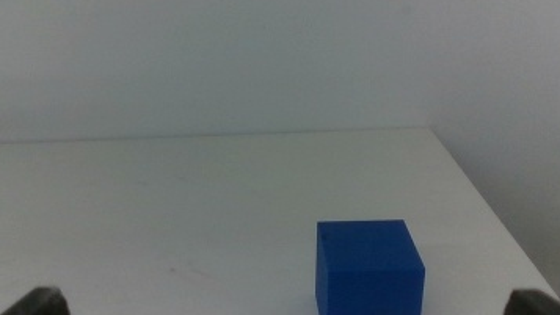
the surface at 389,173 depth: 58.8 cm.
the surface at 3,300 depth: 42.3 cm.
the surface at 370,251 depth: 37.7 cm.
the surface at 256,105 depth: 65.5 cm.
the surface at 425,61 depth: 65.4 cm.
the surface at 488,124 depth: 68.6 cm.
